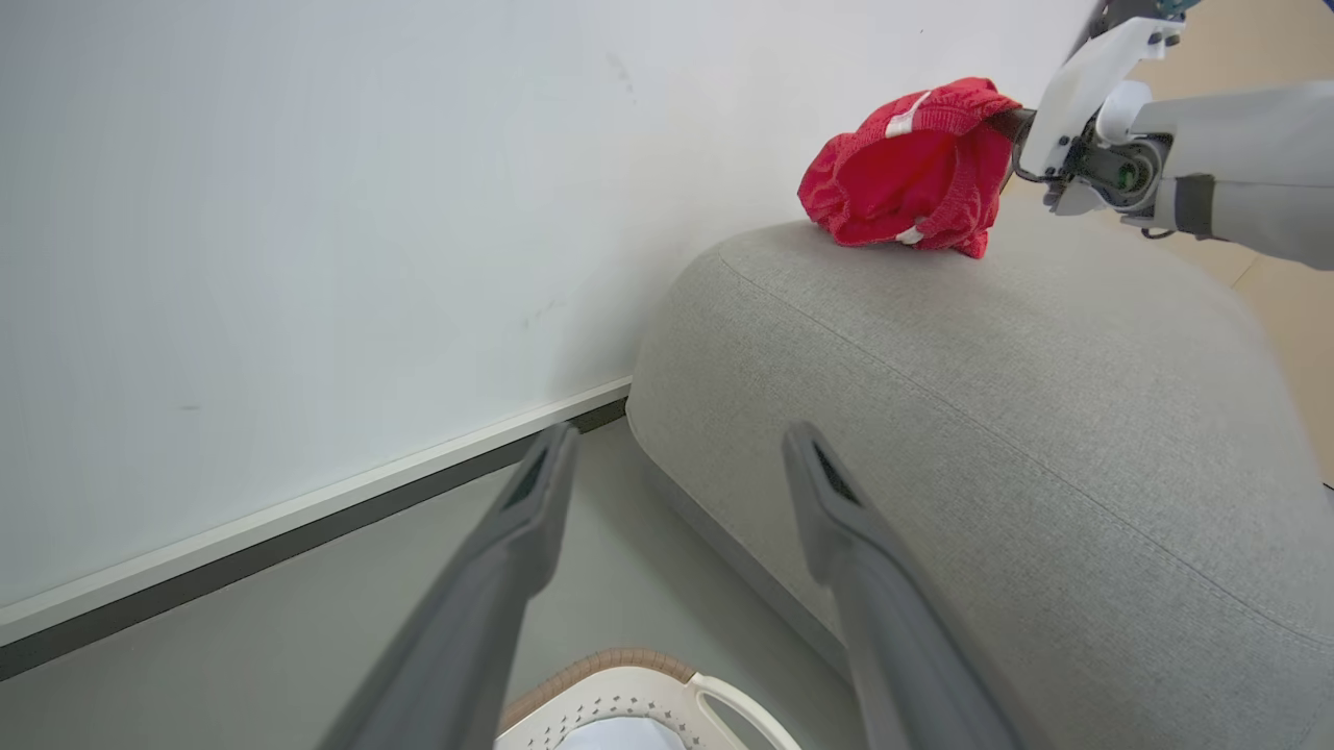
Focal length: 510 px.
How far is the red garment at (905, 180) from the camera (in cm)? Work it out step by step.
Real size ≈ 12.5 cm
Edge pixels: (899, 241), (914, 94)
Apparent size = √((914 - 899)² + (241 - 94)²) = 148 px
Depth = focal length × real size / apparent size = 510 × 12.5 / 148 = 43.1 cm
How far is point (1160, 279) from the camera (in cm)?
53.4
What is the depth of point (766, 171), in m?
0.68
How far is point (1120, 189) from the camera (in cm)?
32.3
